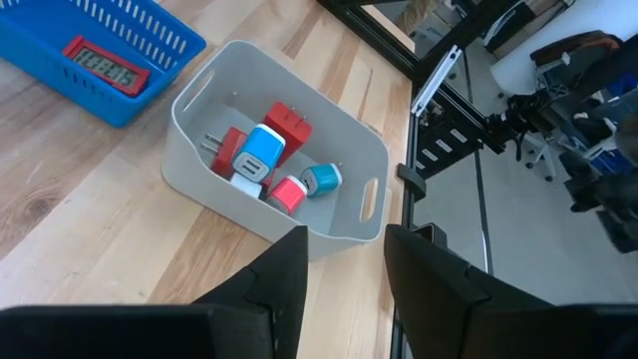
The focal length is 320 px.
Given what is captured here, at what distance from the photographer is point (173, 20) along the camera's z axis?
301 mm

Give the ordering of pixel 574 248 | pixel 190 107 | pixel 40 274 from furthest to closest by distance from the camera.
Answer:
pixel 574 248, pixel 190 107, pixel 40 274

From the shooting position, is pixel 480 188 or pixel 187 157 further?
pixel 480 188

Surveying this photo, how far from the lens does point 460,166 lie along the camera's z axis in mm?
2623

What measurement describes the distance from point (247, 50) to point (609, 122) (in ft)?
13.650

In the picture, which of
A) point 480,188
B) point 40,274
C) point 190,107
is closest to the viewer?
point 40,274

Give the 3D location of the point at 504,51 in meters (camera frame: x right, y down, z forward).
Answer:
(2.779, -1.993, 4.851)

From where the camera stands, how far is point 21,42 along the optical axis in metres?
0.223

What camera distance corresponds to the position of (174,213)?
10.80 inches

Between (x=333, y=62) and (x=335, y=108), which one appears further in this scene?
(x=333, y=62)

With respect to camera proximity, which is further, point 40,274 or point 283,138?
point 283,138

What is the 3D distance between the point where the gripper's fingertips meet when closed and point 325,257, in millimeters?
239

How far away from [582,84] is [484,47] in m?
5.234

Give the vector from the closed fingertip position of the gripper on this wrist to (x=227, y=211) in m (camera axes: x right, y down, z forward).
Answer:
(-0.093, 0.006, 0.175)

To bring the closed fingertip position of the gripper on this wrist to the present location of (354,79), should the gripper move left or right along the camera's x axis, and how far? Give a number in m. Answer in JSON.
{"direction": "right", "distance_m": 0.047}

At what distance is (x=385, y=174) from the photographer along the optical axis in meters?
0.334

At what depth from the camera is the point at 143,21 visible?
306 mm

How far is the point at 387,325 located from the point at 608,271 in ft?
14.020

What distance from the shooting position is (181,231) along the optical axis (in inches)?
10.64

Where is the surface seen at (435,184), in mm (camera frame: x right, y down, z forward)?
(800, 14, 2273)

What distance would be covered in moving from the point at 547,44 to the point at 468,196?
8.893 feet

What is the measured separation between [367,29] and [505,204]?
8.631 feet

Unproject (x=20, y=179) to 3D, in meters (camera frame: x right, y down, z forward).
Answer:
(-0.211, -0.003, 0.225)

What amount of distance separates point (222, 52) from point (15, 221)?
0.197 meters

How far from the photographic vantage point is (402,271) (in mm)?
89

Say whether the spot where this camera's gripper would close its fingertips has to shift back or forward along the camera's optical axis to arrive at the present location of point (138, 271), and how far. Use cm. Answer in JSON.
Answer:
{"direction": "forward", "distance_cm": 12.9}

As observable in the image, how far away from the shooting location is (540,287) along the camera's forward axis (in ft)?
7.873
